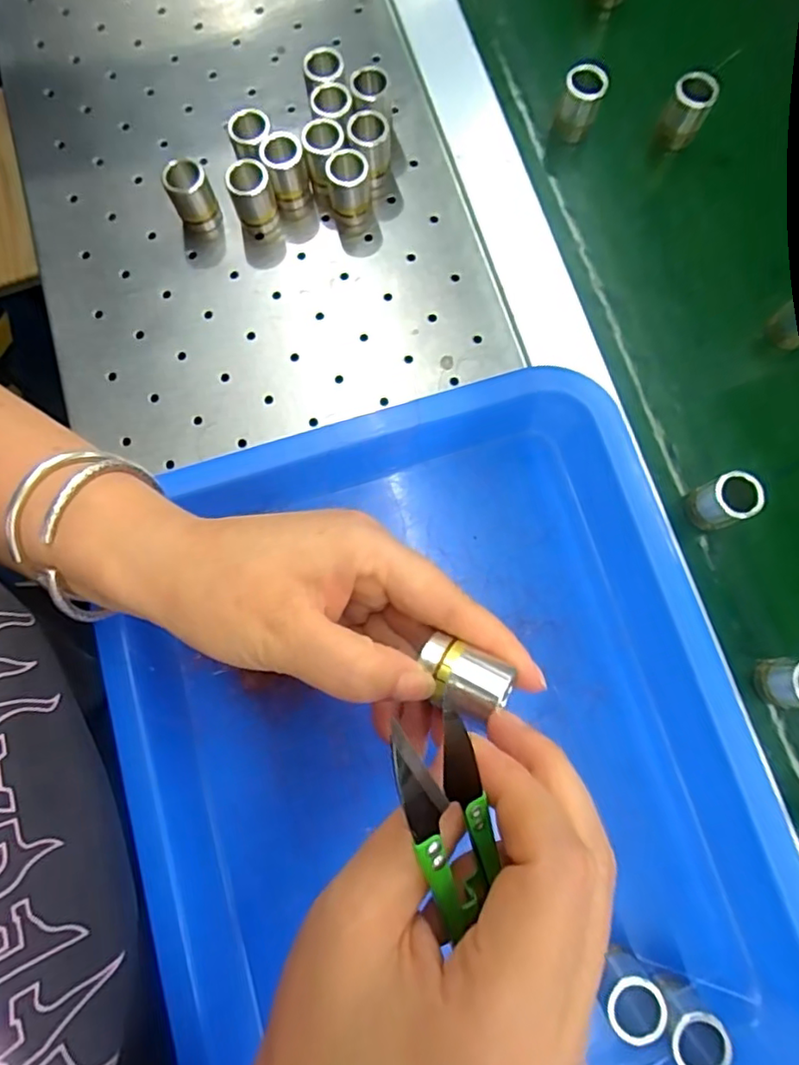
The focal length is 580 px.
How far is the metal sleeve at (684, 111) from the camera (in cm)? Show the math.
Edge pixels: (709, 72), (663, 148)
Actual size: about 5.1 cm
Apparent size = sqrt((709 - 663)^2 + (148 - 72)^2) = 89 px
Depth = focal length * actual size / apparent size = 580 * 5.1 / 89 = 33.2 cm
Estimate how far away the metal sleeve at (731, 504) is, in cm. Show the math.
Edge pixels: (687, 514), (763, 486)
Actual size: about 4.0 cm
Apparent size = sqrt((763 - 687)^2 + (514 - 486)^2) = 81 px
Depth = focal length * actual size / apparent size = 580 * 4.0 / 81 = 28.6 cm
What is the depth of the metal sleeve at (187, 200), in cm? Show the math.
Edge pixels: (175, 159), (207, 233)
Actual size: about 4.4 cm
Apparent size = sqrt((207 - 175)^2 + (233 - 159)^2) = 81 px
Depth = focal length * actual size / apparent size = 580 * 4.4 / 81 = 31.5 cm
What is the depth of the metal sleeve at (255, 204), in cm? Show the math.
Edge pixels: (238, 160), (267, 236)
Actual size: about 4.5 cm
Apparent size = sqrt((267 - 238)^2 + (236 - 160)^2) = 81 px
Depth = focal length * actual size / apparent size = 580 * 4.5 / 81 = 32.2 cm
